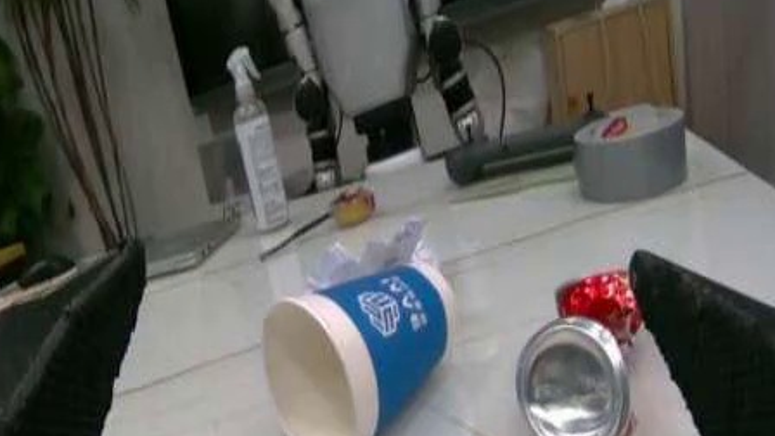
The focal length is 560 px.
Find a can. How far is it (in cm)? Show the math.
Pixel: (583, 376)
Endpoints: (518, 397), (630, 387)
Size in pixels = sqrt((630 - 518)**2 + (397 - 387)**2) = 112 px
Real size ~ 5.3 cm
Distance = focal length * real size / size in pixels = 560 * 5.3 / 112 = 26.5 cm
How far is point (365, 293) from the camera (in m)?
0.353
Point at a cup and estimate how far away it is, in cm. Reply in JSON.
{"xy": [358, 362], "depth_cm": 31.7}
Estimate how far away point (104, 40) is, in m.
2.838
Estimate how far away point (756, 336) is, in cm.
8.5
